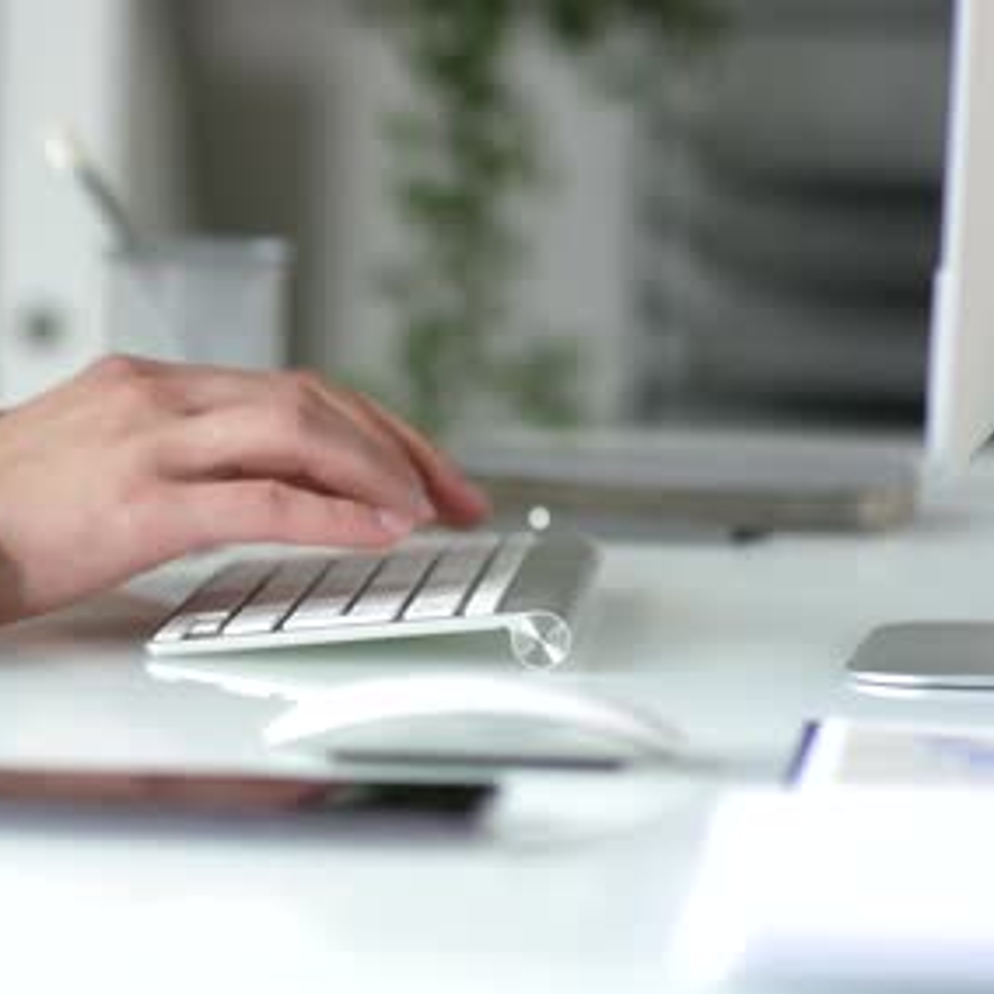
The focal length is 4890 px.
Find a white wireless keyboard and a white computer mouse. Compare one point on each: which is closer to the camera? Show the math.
White wireless keyboard: at (393, 596), depth ≈ 149.5 cm
White computer mouse: at (474, 722), depth ≈ 124.2 cm
Comparison: 124.2 < 149.5
Answer: white computer mouse
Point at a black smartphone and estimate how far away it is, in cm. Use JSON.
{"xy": [190, 796], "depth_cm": 117.8}
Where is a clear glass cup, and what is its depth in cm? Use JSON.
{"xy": [201, 302], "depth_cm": 199.0}
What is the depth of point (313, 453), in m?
1.47
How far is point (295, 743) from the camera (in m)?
1.28
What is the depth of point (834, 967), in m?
1.01
